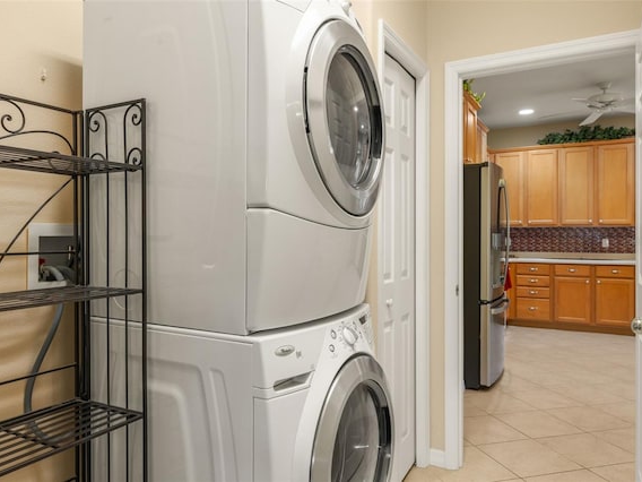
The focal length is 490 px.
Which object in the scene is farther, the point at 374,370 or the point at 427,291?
the point at 427,291

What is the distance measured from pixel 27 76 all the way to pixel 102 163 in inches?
15.6

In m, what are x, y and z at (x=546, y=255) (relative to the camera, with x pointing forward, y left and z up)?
(7.05, -3.21, -0.20)

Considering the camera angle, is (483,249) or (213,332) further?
(483,249)

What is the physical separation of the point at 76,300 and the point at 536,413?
11.4 feet

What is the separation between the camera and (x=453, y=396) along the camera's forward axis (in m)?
2.72

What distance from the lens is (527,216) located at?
22.9 ft

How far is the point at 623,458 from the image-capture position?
2.86 metres

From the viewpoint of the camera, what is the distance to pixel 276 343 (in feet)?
3.62

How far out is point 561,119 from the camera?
274 inches

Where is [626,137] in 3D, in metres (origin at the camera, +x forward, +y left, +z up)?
(6.42, -3.94, 1.33)

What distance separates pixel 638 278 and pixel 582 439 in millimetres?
1515

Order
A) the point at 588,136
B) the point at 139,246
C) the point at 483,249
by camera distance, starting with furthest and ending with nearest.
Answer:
the point at 588,136
the point at 483,249
the point at 139,246

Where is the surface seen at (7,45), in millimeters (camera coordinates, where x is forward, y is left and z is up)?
(1228, 807, 501)

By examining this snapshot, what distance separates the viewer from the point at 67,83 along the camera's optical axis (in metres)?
1.42

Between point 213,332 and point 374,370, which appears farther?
point 374,370

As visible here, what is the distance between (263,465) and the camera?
106cm

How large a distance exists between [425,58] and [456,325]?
4.89 ft

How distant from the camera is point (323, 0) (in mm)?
1255

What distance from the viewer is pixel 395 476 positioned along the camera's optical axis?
1.79 meters

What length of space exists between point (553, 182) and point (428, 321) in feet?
16.4

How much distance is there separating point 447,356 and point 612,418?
1.69 m

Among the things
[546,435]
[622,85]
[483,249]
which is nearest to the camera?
[546,435]
